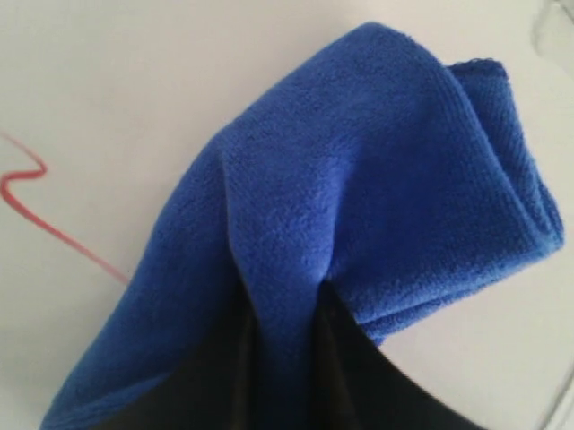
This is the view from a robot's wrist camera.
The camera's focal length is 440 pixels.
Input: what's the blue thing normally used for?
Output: wiping or drying surfaces
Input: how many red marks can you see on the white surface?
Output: There is one red squiggly line.
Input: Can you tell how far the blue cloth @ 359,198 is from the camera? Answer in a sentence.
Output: The blue cloth @ 359,198 sits 12.4 cm from the camera.
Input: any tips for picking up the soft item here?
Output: pinch a raised fold and lift
